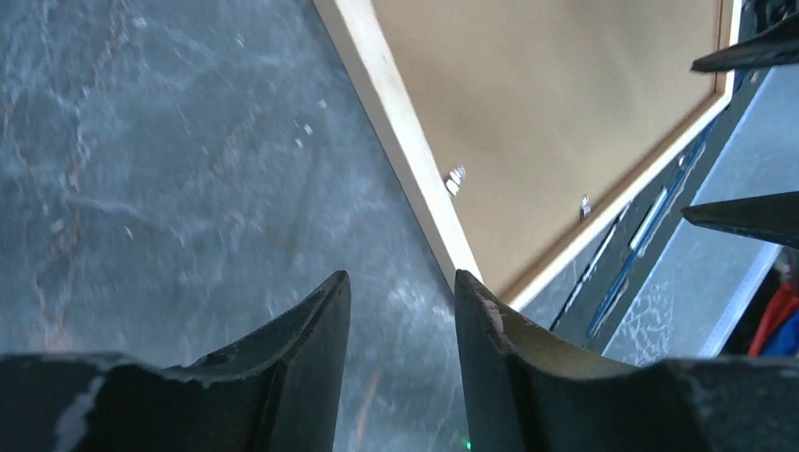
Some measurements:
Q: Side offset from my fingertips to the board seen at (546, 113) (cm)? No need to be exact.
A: 10 cm right
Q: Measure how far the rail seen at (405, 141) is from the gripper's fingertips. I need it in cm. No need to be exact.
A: 8 cm
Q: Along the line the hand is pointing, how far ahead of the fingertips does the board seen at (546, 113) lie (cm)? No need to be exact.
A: 15 cm
